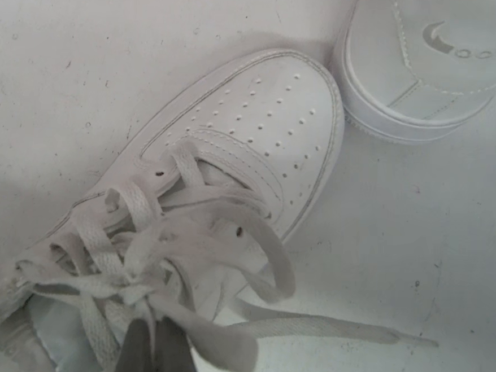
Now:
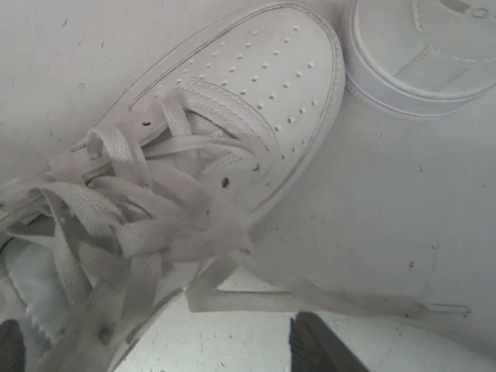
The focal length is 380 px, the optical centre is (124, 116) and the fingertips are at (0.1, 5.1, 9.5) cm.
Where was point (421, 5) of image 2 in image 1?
[409, 46]
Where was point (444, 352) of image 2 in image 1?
[456, 368]
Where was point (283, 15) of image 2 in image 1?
[284, 63]
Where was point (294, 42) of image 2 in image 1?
[295, 90]
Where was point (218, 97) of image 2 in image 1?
[227, 146]
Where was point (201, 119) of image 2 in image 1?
[212, 169]
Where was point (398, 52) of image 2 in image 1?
[390, 86]
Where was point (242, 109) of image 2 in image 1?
[251, 157]
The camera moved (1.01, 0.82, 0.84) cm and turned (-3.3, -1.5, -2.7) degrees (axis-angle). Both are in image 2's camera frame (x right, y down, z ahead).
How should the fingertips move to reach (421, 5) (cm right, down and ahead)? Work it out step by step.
In image 1: (409, 46)
Lens distortion: small, but non-square pixels can throw off triangulation
Depth by eye ≈ 13.3 cm
Right of the camera ≈ 10.4 cm
Down from the camera ≈ -3.6 cm
From the fingertips = (right, down, depth) - fingertips = (10.4, -3.6, 13.3) - (0.1, 5.1, 9.5) = (10.3, -8.7, 3.8) cm
Between the fingers? no
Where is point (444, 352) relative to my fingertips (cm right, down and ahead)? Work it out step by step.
In image 1: (456, 368)
Lens distortion: small
With the camera's turn undone = (456, 368) rotated by (3.3, 1.5, 2.7) degrees = (449, 358)
Disparity in y = 358 - 352 = 6 px, too small to triangulate
Depth by eye ≈ 17.5 cm
Right of the camera ≈ 14.7 cm
Down from the camera ≈ 10.2 cm
From the fingertips = (right, down, depth) - fingertips = (14.7, 10.2, 17.5) - (0.1, 5.1, 9.5) = (14.6, 5.1, 8.0) cm
Between the fingers? no
